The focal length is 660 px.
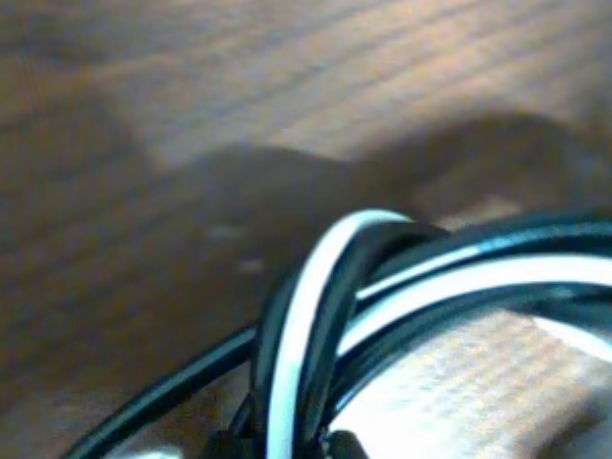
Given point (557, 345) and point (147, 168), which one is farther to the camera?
point (557, 345)

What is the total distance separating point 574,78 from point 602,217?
1.24 inches

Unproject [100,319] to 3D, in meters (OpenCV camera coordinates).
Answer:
(-0.030, 0.013, 0.095)

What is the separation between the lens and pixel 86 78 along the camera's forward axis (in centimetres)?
8.9

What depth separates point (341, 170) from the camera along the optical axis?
0.354 ft

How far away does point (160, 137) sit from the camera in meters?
0.095

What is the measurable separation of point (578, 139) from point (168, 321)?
0.277 ft

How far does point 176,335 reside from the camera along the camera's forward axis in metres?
0.101

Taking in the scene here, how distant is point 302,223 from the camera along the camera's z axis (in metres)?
0.106

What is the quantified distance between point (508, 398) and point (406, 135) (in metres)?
0.058

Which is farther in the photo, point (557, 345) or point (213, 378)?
point (557, 345)

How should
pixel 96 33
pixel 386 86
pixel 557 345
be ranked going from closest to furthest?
pixel 96 33 < pixel 386 86 < pixel 557 345

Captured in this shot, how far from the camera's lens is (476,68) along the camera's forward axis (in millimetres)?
116

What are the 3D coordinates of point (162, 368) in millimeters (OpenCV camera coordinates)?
(-22, 21, 100)

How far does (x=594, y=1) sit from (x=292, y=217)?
0.235ft

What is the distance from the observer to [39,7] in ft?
0.280

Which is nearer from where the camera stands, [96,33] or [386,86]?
[96,33]

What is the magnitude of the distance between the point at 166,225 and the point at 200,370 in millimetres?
23

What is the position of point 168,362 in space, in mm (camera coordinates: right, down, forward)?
(-21, 20, 101)

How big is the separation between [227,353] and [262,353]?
0.036 ft

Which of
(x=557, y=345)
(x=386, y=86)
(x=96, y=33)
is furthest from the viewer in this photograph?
(x=557, y=345)

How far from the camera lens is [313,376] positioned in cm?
8.9

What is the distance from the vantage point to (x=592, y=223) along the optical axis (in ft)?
0.353
